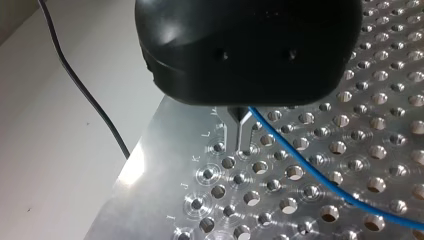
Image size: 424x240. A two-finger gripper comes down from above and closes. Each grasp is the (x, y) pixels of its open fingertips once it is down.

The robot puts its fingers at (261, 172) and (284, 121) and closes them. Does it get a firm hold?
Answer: Yes

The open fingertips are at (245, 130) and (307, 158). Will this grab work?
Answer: Yes

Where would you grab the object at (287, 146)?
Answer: [[240, 186], [308, 111]]

